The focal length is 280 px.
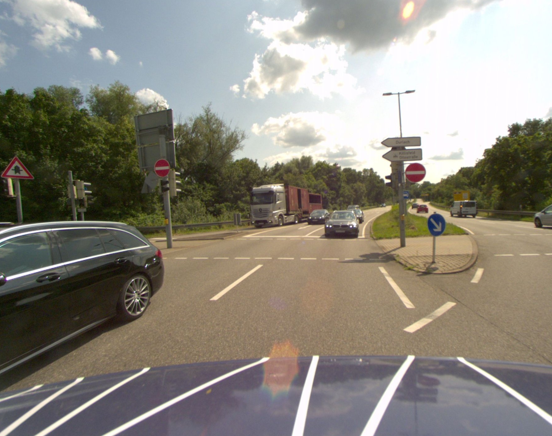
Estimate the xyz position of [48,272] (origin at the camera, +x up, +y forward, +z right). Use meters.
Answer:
(-0.57, 3.34, -2.32)

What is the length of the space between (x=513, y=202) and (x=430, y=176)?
96.1 feet

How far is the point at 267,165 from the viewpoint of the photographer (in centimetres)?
4970

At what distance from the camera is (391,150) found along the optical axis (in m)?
10.1

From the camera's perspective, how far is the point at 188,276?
763 centimetres

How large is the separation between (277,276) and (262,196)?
20373 mm

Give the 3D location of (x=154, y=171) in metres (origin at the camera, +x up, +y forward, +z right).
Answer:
(1.92, 12.37, -4.80)

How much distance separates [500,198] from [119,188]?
43288mm

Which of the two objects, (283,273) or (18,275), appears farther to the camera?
(283,273)

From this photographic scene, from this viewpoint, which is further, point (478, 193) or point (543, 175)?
point (478, 193)

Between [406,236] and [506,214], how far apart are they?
2349 centimetres

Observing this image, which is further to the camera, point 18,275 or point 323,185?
point 323,185

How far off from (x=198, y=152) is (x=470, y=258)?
4083 centimetres

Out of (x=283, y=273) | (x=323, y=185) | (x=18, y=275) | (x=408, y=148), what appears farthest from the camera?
(x=323, y=185)

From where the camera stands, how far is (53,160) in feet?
79.5

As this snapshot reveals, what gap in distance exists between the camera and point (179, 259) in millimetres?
10398

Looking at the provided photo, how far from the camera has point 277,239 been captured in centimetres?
1513

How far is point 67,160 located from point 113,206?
20.8 ft

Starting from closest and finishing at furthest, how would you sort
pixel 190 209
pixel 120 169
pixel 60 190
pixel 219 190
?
pixel 60 190 < pixel 120 169 < pixel 190 209 < pixel 219 190

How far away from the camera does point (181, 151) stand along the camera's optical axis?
41211 mm

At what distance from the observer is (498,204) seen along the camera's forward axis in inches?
1202

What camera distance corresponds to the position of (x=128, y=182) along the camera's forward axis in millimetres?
27316

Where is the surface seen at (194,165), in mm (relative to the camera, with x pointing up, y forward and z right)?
(7563, 42387, -11131)
